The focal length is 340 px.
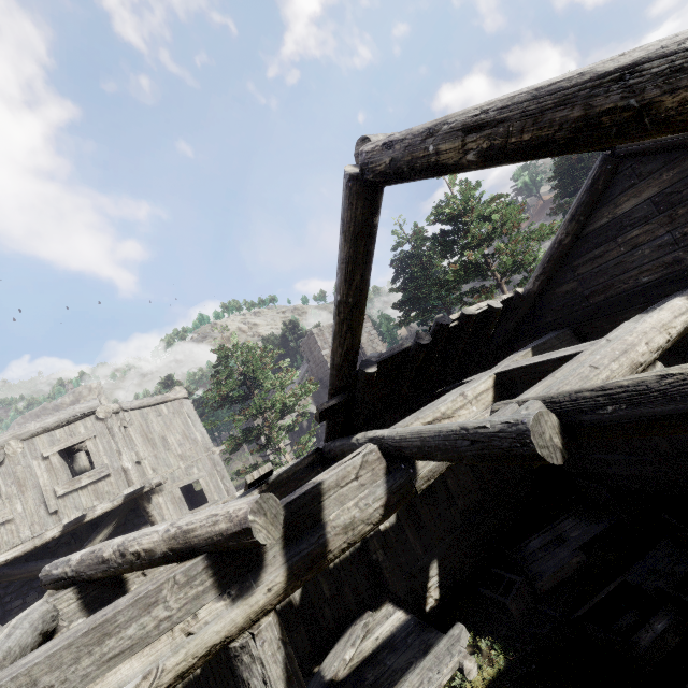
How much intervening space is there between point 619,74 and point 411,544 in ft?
24.5

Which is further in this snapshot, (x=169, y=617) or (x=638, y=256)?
(x=638, y=256)

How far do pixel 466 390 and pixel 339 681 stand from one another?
188 inches

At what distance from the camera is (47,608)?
14.6 ft

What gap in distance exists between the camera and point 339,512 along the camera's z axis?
4.03 metres

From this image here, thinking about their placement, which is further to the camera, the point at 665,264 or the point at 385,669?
the point at 665,264

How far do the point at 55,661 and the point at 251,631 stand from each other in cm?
158

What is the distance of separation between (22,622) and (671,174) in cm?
1030

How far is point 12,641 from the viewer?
3566mm

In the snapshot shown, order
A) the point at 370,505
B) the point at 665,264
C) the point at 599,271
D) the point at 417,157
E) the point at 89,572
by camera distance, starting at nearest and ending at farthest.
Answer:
the point at 417,157 → the point at 370,505 → the point at 89,572 → the point at 665,264 → the point at 599,271

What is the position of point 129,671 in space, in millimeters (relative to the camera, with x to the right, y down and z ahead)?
(-1825, 2786, 2928)

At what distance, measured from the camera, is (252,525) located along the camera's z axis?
3.10 metres

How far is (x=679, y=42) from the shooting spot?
5.04ft

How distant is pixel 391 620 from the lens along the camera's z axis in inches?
232

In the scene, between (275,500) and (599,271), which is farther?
(599,271)

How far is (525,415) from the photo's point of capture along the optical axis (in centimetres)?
278

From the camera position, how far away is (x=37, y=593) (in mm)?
10508

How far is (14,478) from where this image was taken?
961 cm

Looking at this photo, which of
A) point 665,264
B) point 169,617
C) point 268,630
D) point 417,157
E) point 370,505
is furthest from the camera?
point 665,264

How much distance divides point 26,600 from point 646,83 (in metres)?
16.7

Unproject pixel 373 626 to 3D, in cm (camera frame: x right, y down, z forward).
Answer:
(51, 489, 596)

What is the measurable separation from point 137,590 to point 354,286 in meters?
3.95

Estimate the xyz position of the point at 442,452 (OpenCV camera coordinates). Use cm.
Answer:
(103, 113, 359)
